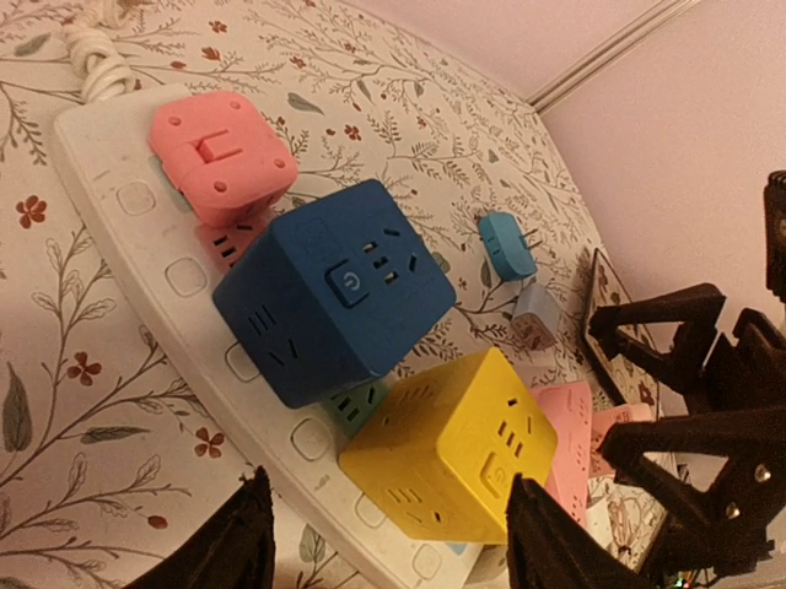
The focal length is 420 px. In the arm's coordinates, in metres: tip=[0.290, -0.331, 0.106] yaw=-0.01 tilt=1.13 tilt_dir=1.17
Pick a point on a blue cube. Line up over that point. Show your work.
Blue cube: at (332, 288)
Spot straight below the gripper: (246, 500)
Error right in the picture ≈ -0.015 m, after correcting for the viewing angle (in raw pixels, the point is right of the landing spot)
Error up in the picture ≈ 0.060 m
Picture right, in the arm's axes = (cos(yaw), sin(yaw)) = (cos(-0.01), sin(-0.01)) = (1.000, -0.010)
Picture up, in the arm's axes = (-sin(yaw), cos(yaw)) = (0.010, 1.000)
Move = error right × picture right + error up × picture up = -0.015 × (1.000, -0.010) + 0.060 × (0.010, 1.000) = (-0.014, 0.060) m
Target = tip + move = (0.290, -0.331) + (-0.014, 0.060) = (0.276, -0.271) m
Distance to move = √((-0.014)² + 0.060²) = 0.062 m
Already lined up (within 0.02 m)? 0.062 ≥ 0.02, so no
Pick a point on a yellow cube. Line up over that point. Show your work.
Yellow cube: at (448, 448)
Spot straight below the gripper: (246, 500)
Error right in the picture ≈ 0.033 m
Error up in the picture ≈ 0.018 m
Picture right, in the arm's axes = (cos(yaw), sin(yaw)) = (cos(-0.01), sin(-0.01)) = (1.000, -0.010)
Picture up, in the arm's axes = (-sin(yaw), cos(yaw)) = (0.010, 1.000)
Move = error right × picture right + error up × picture up = 0.033 × (1.000, -0.010) + 0.018 × (0.010, 1.000) = (0.033, 0.018) m
Target = tip + move = (0.290, -0.331) + (0.033, 0.018) = (0.323, -0.313) m
Distance to move = √(0.033² + 0.018²) = 0.038 m
Already lined up (within 0.02 m)? 0.038 ≥ 0.02, so no
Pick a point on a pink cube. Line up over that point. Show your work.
Pink cube: at (221, 153)
Spot straight below the gripper: (246, 500)
Error right in the picture ≈ -0.054 m
Error up in the picture ≈ 0.133 m
Picture right, in the arm's axes = (cos(yaw), sin(yaw)) = (cos(-0.01), sin(-0.01)) = (1.000, -0.010)
Picture up, in the arm's axes = (-sin(yaw), cos(yaw)) = (0.010, 1.000)
Move = error right × picture right + error up × picture up = -0.054 × (1.000, -0.010) + 0.133 × (0.010, 1.000) = (-0.053, 0.134) m
Target = tip + move = (0.290, -0.331) + (-0.053, 0.134) = (0.237, -0.197) m
Distance to move = √((-0.053)² + 0.134²) = 0.144 m
Already lined up (within 0.02 m)? 0.144 ≥ 0.02, so no
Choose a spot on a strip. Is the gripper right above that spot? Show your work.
Strip: at (135, 246)
Spot straight below the gripper: (246, 500)
Error right in the picture ≈ -0.074 m
Error up in the picture ≈ 0.085 m
Picture right, in the arm's axes = (cos(yaw), sin(yaw)) = (cos(-0.01), sin(-0.01)) = (1.000, -0.010)
Picture up, in the arm's axes = (-sin(yaw), cos(yaw)) = (0.010, 1.000)
Move = error right × picture right + error up × picture up = -0.074 × (1.000, -0.010) + 0.085 × (0.010, 1.000) = (-0.073, 0.086) m
Target = tip + move = (0.290, -0.331) + (-0.073, 0.086) = (0.217, -0.245) m
Distance to move = √((-0.073)² + 0.086²) = 0.113 m
Lined up (within 0.02 m)? 0.113 ≥ 0.02, so no
